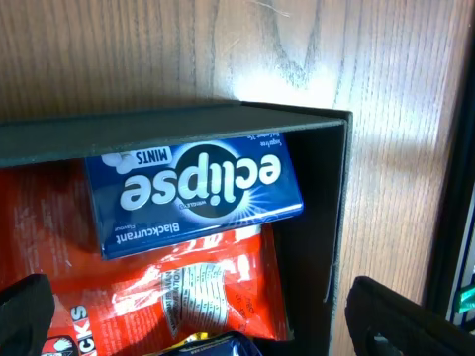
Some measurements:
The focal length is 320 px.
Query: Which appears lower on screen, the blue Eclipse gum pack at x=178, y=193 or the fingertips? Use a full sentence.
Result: The fingertips are lower in the frame.
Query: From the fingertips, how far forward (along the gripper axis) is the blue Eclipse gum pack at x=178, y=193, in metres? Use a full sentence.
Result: The fingertips would draw even with the blue Eclipse gum pack at x=178, y=193 after a forward move of 0.029 metres.
